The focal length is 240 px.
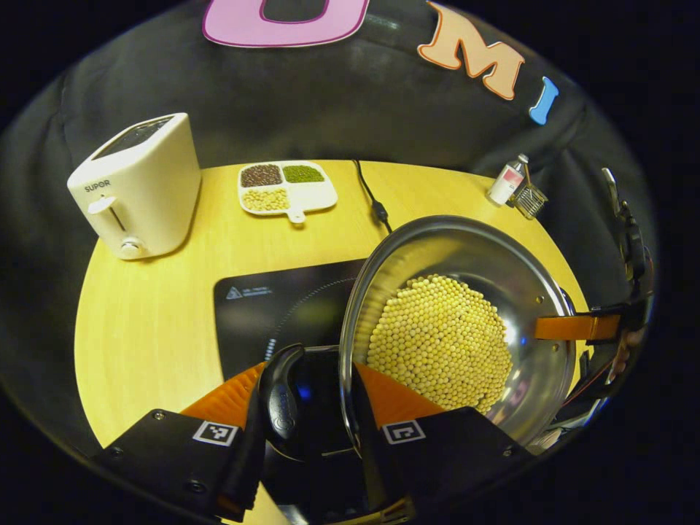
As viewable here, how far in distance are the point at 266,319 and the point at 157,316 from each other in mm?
141

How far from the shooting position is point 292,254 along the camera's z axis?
0.29m

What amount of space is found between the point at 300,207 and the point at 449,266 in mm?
226

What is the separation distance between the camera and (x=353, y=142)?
0.42m

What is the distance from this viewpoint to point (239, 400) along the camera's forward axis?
3.18 inches

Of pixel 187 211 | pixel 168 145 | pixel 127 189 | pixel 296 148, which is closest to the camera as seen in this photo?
pixel 127 189

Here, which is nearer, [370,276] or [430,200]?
[370,276]

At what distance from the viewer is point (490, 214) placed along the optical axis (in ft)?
1.63

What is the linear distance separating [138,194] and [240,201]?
0.538ft

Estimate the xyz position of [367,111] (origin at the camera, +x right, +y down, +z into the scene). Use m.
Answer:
(0.049, -0.326, 0.359)

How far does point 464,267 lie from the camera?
0.22 metres

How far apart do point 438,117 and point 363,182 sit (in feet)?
0.88

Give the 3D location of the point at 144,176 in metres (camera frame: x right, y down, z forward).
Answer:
(-0.190, -0.098, 0.143)

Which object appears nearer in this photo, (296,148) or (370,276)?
(370,276)

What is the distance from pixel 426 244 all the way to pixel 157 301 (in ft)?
0.96

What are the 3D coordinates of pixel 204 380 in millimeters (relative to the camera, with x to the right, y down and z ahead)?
(-135, 132, 165)

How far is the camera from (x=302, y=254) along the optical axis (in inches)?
11.52

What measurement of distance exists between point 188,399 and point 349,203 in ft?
1.25

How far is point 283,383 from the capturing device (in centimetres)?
9.9

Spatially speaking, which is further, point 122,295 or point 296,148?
point 296,148

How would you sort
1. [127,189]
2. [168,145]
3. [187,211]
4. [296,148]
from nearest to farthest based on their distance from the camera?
[127,189], [168,145], [187,211], [296,148]

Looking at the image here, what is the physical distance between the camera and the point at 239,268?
258 millimetres

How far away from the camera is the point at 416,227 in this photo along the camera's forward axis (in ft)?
0.53
